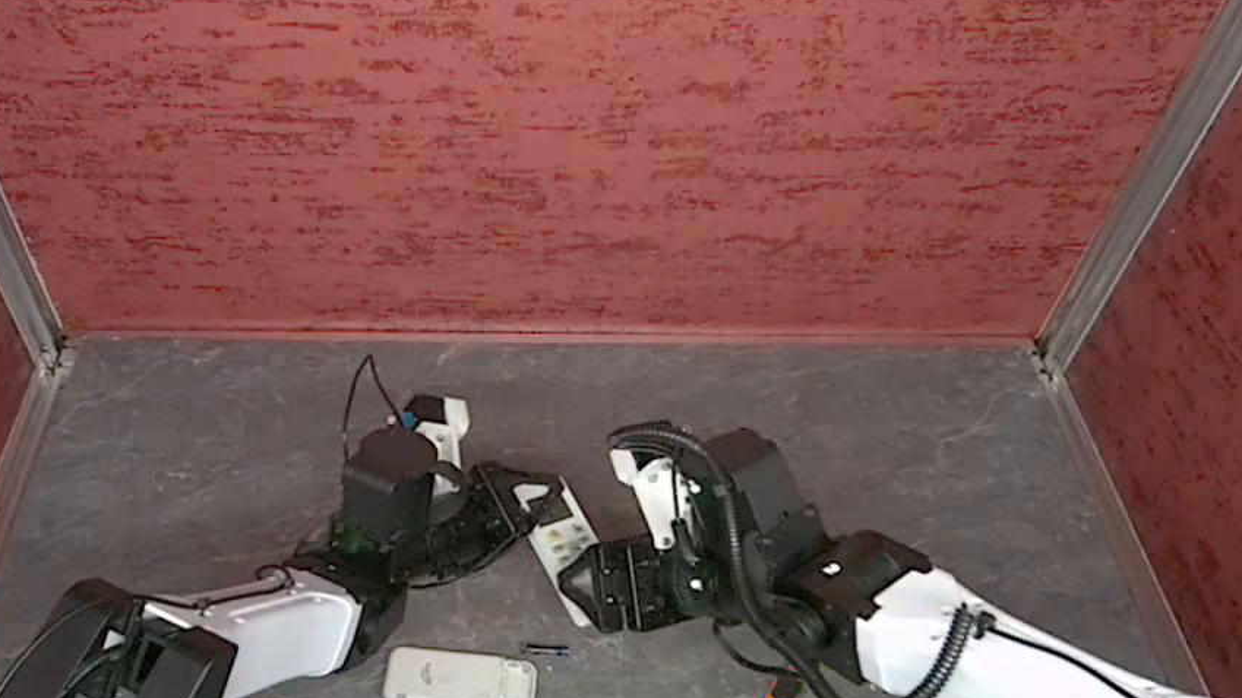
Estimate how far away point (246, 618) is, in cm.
58.8
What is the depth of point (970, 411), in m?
1.182
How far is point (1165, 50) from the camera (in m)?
0.993
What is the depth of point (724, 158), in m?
1.080
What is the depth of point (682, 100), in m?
1.022
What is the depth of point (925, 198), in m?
1.117
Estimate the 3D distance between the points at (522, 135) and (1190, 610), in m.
0.814
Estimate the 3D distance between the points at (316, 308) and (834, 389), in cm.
60.6
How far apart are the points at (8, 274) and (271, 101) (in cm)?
39.7
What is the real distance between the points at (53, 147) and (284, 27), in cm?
29.2
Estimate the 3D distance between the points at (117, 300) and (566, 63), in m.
0.602
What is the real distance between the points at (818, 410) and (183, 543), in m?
0.697
